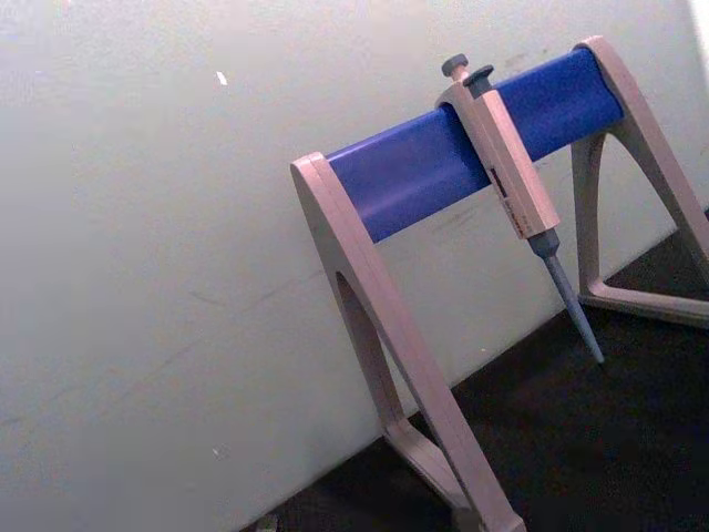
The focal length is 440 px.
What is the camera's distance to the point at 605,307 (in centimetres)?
34.0

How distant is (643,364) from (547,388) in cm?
5.8

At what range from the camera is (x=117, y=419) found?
0.36 metres

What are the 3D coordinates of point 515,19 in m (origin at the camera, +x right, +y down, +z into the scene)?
(0.154, -0.232, 0.418)

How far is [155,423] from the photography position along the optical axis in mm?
375

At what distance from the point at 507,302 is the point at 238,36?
35.6 centimetres

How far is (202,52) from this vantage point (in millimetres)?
335

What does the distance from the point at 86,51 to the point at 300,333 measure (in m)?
0.28

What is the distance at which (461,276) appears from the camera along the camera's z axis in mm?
440

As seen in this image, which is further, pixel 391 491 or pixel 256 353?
pixel 256 353

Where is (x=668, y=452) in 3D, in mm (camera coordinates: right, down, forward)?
(154, 96, 214)

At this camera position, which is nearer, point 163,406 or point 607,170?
point 163,406

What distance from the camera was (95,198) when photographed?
0.33 metres

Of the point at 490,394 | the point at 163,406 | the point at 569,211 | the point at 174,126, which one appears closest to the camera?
the point at 490,394

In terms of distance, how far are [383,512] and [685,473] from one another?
0.16 m

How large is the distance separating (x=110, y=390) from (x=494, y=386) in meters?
0.31

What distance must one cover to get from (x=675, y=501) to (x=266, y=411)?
12.21 inches

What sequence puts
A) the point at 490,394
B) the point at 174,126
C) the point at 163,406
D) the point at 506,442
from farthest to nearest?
1. the point at 163,406
2. the point at 174,126
3. the point at 490,394
4. the point at 506,442

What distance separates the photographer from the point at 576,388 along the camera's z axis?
0.902ft

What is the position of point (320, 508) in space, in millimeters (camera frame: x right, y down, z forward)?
(-24, 164, 287)

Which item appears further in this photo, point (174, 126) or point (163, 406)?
point (163, 406)

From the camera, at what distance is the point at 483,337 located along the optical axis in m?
0.46

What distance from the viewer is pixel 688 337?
27.3 centimetres
